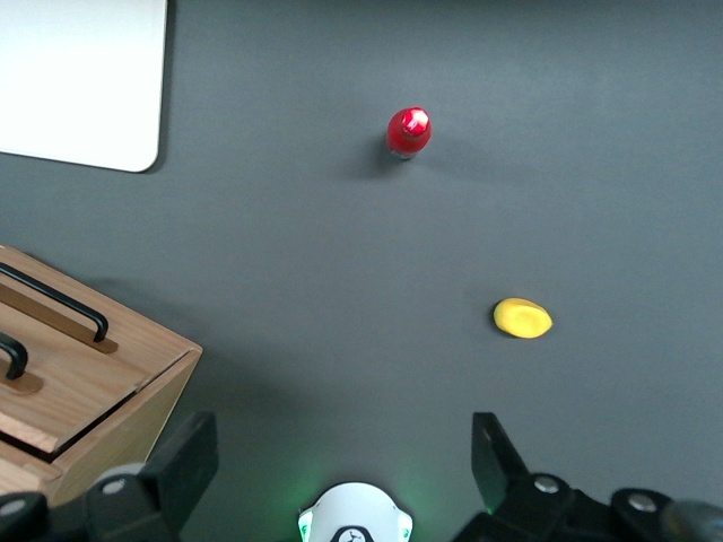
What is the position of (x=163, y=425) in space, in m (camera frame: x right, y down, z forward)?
(-0.309, 0.233, 0.655)

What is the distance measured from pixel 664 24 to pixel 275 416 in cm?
82.0

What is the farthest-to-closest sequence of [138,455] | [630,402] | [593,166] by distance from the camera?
[630,402] > [593,166] > [138,455]

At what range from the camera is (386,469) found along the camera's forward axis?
2.388 ft

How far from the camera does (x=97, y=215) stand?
64.8 centimetres

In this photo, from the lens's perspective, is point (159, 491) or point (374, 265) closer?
point (159, 491)

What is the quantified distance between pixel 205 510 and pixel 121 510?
2.559 feet

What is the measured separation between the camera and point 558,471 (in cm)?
72.9

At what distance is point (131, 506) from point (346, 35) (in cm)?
64.0

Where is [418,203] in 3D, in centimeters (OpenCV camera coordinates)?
(7.7, -10.0, 64.8)

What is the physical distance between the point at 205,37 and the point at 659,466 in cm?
98.3

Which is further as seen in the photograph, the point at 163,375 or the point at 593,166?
the point at 593,166

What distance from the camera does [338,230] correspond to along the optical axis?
0.655 metres

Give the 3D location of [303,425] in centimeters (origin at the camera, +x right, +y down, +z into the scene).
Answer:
(-10.5, 25.3, 71.3)

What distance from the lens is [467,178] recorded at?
0.641 m

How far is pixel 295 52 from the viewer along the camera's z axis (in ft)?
2.001

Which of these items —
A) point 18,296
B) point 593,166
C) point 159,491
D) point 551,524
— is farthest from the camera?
point 593,166

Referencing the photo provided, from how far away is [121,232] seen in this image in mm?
653

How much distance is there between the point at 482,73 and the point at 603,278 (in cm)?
35.8

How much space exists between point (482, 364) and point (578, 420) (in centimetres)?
19.2

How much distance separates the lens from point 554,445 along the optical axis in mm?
720

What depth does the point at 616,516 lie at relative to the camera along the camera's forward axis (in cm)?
9.0

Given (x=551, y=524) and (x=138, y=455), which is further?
(x=138, y=455)
